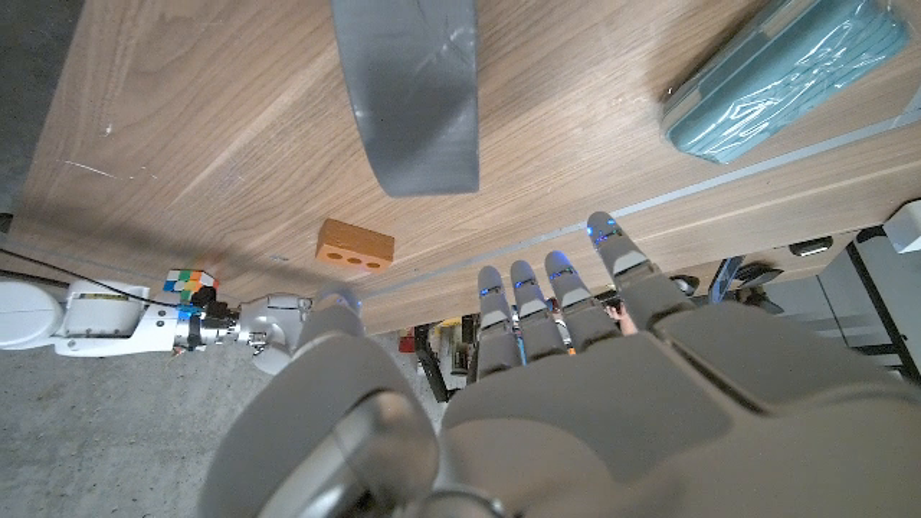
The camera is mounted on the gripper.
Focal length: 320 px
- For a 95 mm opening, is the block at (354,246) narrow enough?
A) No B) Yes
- B) Yes
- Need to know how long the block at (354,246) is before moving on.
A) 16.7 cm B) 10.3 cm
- B) 10.3 cm
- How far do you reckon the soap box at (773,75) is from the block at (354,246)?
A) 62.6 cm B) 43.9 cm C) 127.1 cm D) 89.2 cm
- B) 43.9 cm
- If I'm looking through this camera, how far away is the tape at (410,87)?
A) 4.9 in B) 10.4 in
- A) 4.9 in
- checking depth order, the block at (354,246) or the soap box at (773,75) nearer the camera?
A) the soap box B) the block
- A) the soap box
